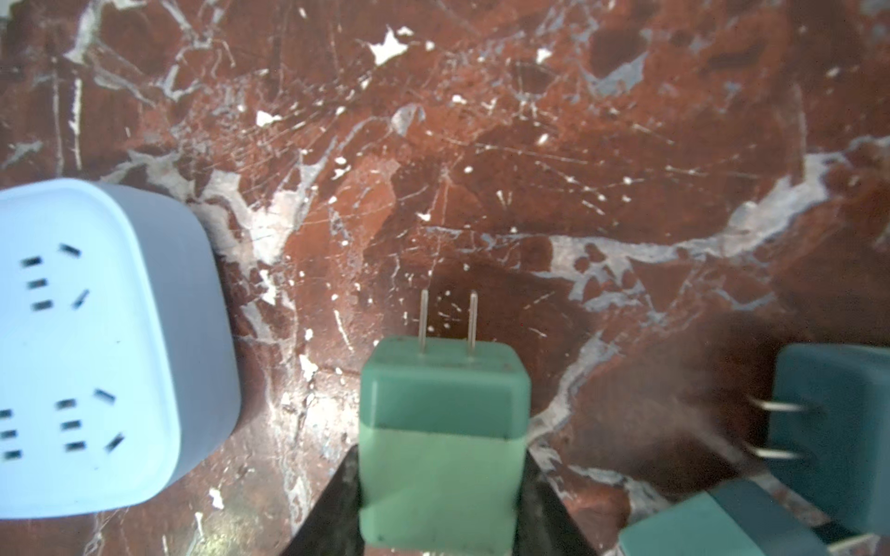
For the fingers to line up with the teal plug at column 446, row 392, the hand should shift 0.004 m to the right.
Relative to where the gripper currently aims, the light blue square socket hub at column 122, row 394 lies 0.094 m to the left and 0.015 m up.
To be aimed dead at the teal plug at column 446, row 392, I should move in my camera view up.
